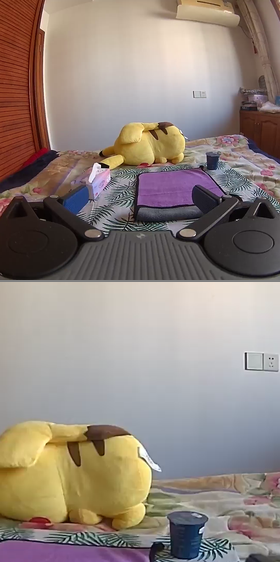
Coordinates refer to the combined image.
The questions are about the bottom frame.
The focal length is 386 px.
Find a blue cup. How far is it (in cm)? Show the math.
Location: (187, 535)
Endpoints: (169, 532), (202, 538)
Size in the image = sqrt((202 - 169)**2 + (538 - 532)**2) = 34 px
Physical size ~ 5.5 cm
Distance = focal length * physical size / size in the image = 386 * 5.5 / 34 = 62.4 cm
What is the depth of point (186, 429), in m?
1.804
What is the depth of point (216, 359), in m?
1.716
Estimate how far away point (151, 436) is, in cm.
183.3
